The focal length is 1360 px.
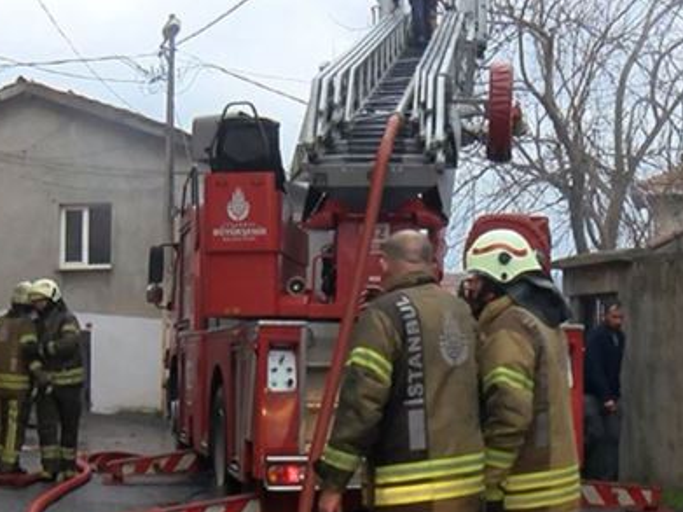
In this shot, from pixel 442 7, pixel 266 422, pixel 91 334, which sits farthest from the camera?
pixel 91 334

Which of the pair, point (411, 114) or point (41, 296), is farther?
point (41, 296)

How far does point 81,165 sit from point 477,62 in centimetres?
1485

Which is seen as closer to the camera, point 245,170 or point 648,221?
point 245,170

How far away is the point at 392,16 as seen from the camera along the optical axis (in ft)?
42.6

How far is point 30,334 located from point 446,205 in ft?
13.5

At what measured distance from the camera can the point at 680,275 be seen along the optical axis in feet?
37.2

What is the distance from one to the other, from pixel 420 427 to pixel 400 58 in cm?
816

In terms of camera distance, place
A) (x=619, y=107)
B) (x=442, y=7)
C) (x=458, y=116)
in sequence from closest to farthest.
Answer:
(x=458, y=116), (x=442, y=7), (x=619, y=107)

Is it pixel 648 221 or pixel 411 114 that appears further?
pixel 648 221

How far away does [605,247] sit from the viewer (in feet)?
65.3

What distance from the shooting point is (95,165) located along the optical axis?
87.6 feet

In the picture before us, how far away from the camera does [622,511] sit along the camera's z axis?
10.1 m

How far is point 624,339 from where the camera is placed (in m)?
12.1

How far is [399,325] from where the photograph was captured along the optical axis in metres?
4.60

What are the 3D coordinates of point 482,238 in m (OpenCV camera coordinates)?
(0.54, -0.07, 5.21)

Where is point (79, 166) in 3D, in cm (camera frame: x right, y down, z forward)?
(-501, -171, 2667)

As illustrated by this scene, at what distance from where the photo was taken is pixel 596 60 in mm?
19468

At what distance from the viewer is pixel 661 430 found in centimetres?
1161

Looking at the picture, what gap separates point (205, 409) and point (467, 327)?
6069 mm

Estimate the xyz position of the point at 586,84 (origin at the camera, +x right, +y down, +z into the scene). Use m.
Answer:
(3.53, -2.48, 19.55)

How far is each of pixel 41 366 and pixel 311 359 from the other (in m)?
3.92

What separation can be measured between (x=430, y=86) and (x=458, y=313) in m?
4.86
